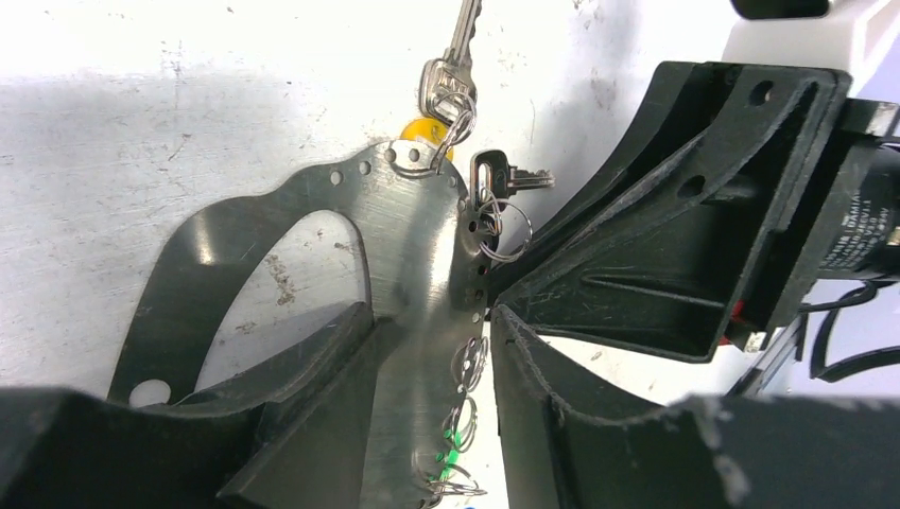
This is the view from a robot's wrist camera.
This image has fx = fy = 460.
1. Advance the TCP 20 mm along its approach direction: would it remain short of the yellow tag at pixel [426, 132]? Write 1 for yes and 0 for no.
1
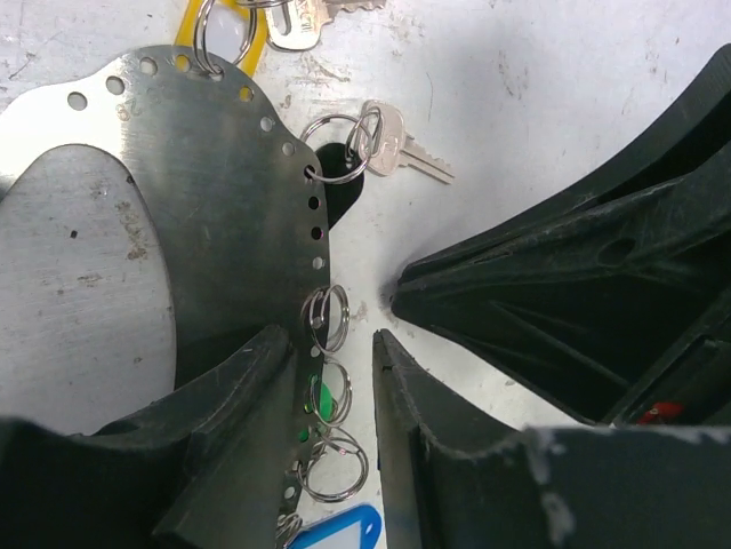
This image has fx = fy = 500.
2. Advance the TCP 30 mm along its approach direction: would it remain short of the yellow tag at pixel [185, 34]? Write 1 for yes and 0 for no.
1
